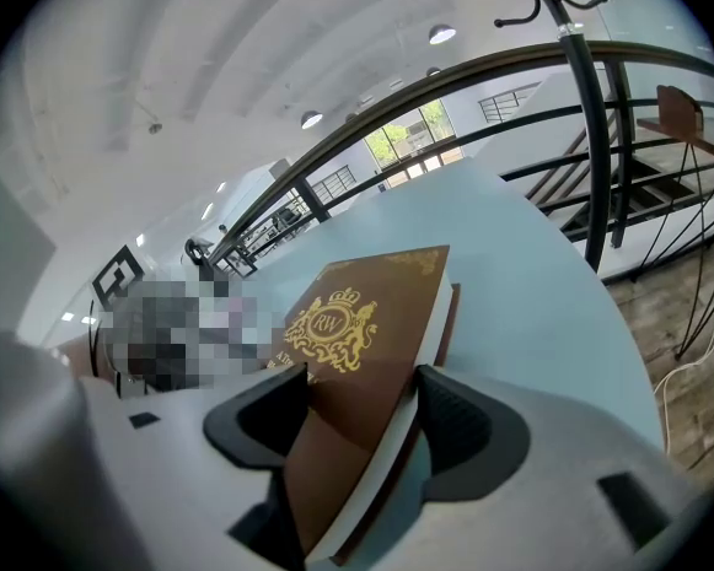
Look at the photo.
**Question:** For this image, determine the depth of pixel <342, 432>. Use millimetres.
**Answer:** Maybe 80 millimetres.

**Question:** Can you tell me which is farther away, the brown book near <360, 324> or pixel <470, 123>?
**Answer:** Pixel <470, 123> is farther.

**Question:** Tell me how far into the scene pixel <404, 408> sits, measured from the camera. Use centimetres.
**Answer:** I'd say 8.3 centimetres.

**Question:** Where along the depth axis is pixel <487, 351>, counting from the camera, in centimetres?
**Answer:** Roughly 10.2 centimetres from the viewpoint.

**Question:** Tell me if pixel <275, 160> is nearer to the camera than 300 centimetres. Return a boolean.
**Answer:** false

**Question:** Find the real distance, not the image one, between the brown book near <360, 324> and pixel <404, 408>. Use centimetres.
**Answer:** Close to 5.4 centimetres.

